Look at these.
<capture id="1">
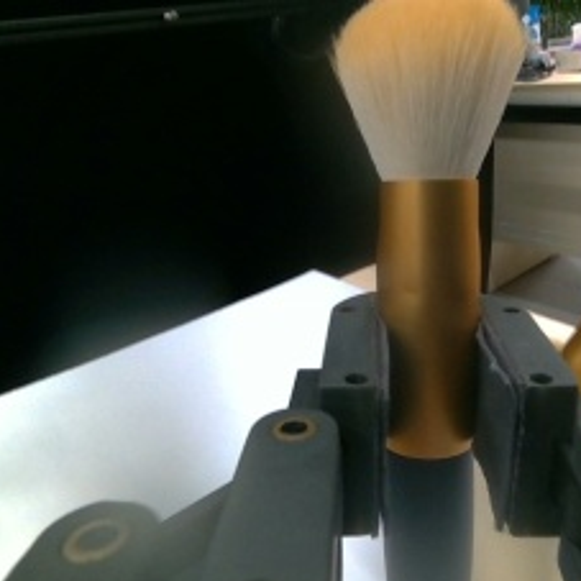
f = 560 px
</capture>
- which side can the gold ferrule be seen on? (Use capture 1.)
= right
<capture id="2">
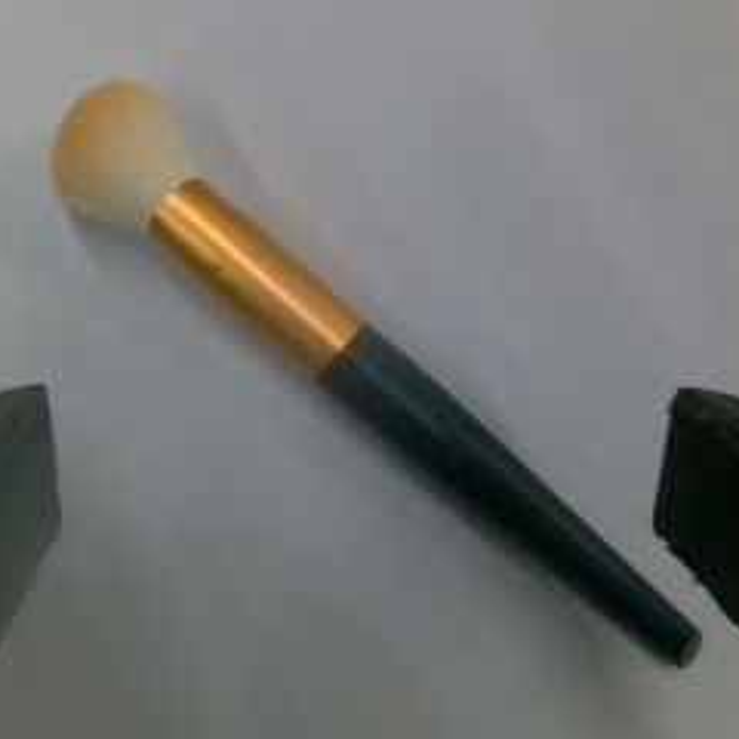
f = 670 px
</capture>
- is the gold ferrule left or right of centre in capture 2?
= left
